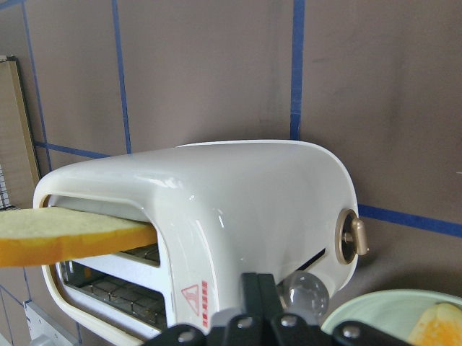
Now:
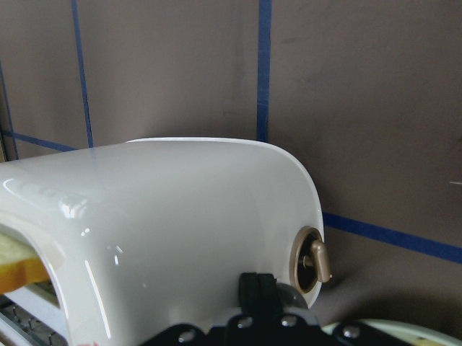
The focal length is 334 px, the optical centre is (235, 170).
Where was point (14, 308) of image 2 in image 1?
[92, 286]
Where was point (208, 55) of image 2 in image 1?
[246, 73]
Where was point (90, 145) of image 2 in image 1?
[129, 152]
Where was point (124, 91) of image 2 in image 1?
[164, 104]
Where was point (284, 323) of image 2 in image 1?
on the gripper
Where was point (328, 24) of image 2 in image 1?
[353, 47]
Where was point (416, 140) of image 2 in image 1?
[428, 139]
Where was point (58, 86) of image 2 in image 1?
[97, 100]
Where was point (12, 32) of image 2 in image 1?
[51, 52]
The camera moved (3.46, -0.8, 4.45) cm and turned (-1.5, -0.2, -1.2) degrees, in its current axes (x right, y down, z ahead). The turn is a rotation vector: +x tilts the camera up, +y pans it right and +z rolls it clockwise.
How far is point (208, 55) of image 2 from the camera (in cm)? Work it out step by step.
Same point in image 1: (246, 73)
Lens distortion: small
Corrected for the turn = (246, 73) rotated by (1.5, 0.2, 1.2) degrees = (249, 64)
Disparity in x = 249 - 208 = 41 px
Pixels from centre = 249 - 235 = 14 px
Depth = (focal length * move right - pixels from centre * move ahead) / disparity = (334 * 3.46 - 14 * 4.45) / 41 = (1155.64 - 62.3) / 41 = 1093.34 / 41 = 26.7 cm
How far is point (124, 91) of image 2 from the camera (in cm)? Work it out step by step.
Same point in image 1: (164, 104)
Lens distortion: small
Corrected for the turn = (164, 104) rotated by (1.5, 0.2, 1.2) degrees = (166, 93)
Disparity in x = 166 - 124 = 42 px
Pixels from centre = 166 - 235 = -69 px
Depth = (focal length * move right - pixels from centre * move ahead) / disparity = (334 * 3.46 - (-69) * 4.45) / 42 = (1155.64 - (-307.05)) / 42 = 1462.69 / 42 = 34.8 cm
